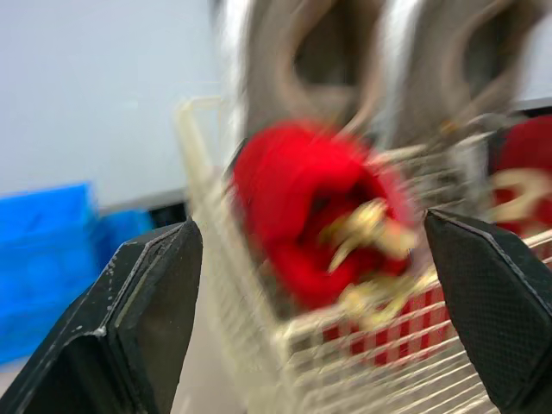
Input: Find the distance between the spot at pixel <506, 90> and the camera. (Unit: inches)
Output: 9.6 inches
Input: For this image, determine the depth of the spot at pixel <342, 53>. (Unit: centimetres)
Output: 20.0 centimetres
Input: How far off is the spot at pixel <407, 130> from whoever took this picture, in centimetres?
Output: 23.1 centimetres
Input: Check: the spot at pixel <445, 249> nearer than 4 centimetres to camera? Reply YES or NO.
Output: NO
